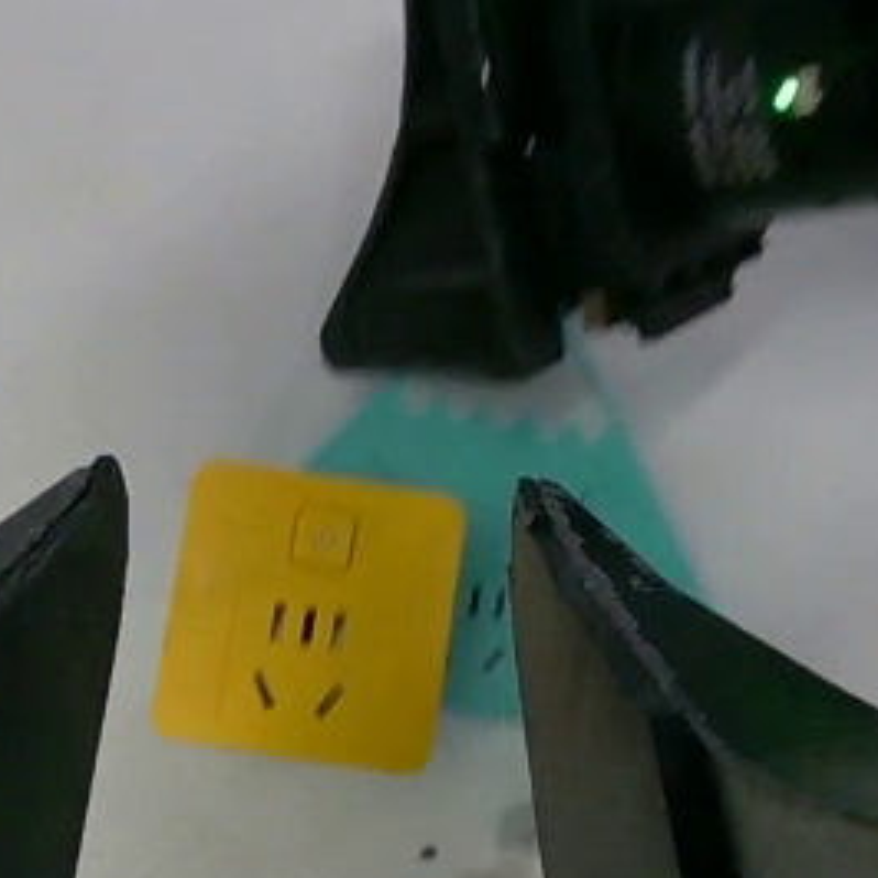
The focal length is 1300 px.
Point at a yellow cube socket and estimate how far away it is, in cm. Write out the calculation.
Position in the image: (311, 618)
Opposite edges: (174, 596), (448, 637)
Span in the image = √((448 - 174)² + (637 - 596)²) = 277 px
Real span ≈ 5.7 cm
Depth = focal length · real span / span in the image = 1300 · 5.7 / 277 = 26.8 cm
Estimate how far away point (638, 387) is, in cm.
39.6
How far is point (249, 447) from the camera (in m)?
0.375
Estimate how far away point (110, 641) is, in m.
0.141
